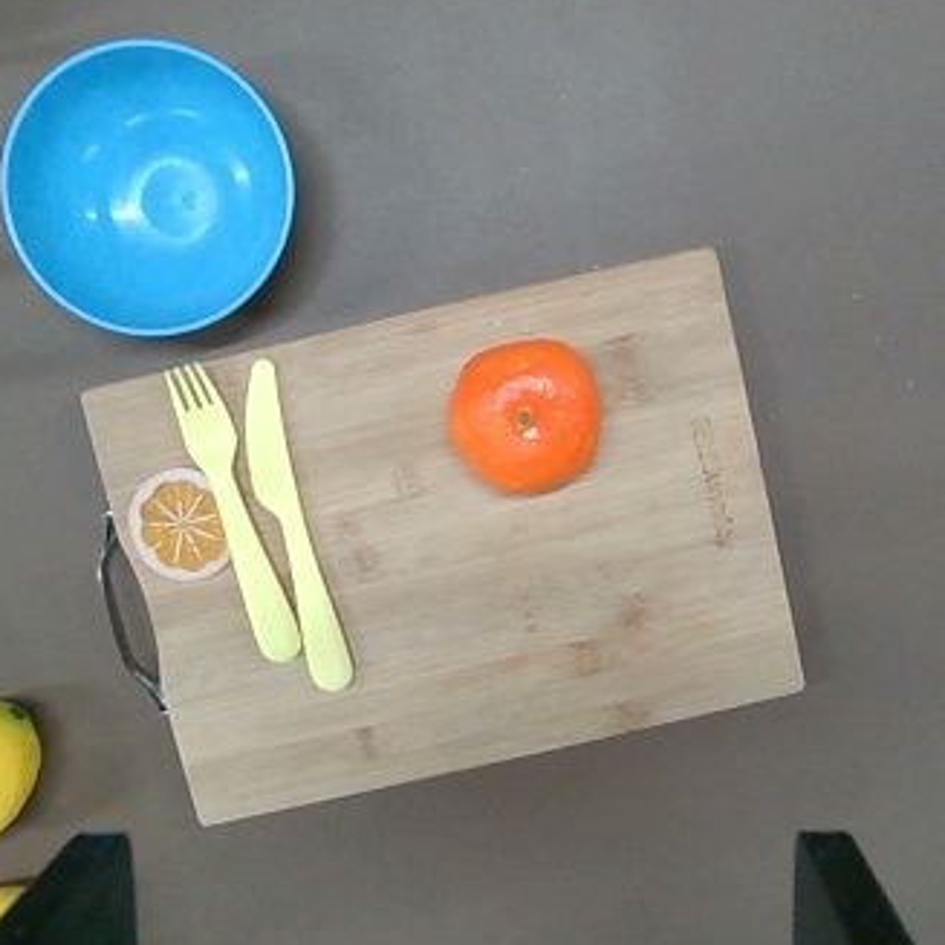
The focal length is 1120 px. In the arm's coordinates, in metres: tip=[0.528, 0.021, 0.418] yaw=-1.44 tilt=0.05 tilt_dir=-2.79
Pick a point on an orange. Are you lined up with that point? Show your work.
Orange: pixel (524, 400)
Where the gripper would land: (507, 460)
Offset right in the image ~ 0.009 m
Offset up in the image ~ 0.028 m
Image right, in the arm's axes = (cos(yaw), sin(yaw)) = (cos(-1.44), sin(-1.44)) = (0.130, -0.991)
Image up, in the arm's axes = (-sin(yaw), cos(yaw)) = (0.991, 0.130)
Move = offset right * image right + offset up * image up = 0.009 * (0.130, -0.991) + 0.028 * (0.991, 0.130) = (0.029, -0.005) m
Target = tip + move = (0.528, 0.021) + (0.029, -0.005) = (0.557, 0.016) m
Length of the move = sqrt(0.029**2 + (-0.005)**2) = 0.029 m
Lined up (within 0.02 m)? 0.029 >= 0.02, so no
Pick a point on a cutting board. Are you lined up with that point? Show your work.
Cutting board: pixel (602, 608)
Where the gripper would land: (507, 460)
Offset right in the image ~ 0.046 m
Offset up in the image ~ -0.087 m
Image right, in the arm's axes = (cos(yaw), sin(yaw)) = (cos(-1.44), sin(-1.44)) = (0.130, -0.991)
Image up, in the arm's axes = (-sin(yaw), cos(yaw)) = (0.991, 0.130)
Move = offset right * image right + offset up * image up = 0.046 * (0.130, -0.991) + (-0.087) * (0.991, 0.130) = (-0.080, -0.057) m
Target = tip + move = (0.528, 0.021) + (-0.080, -0.057) = (0.448, -0.036) m
Length of the move = sqrt((-0.080)**2 + (-0.057)**2) = 0.098 m
Lined up (within 0.02 m)? 0.098 >= 0.02, so no
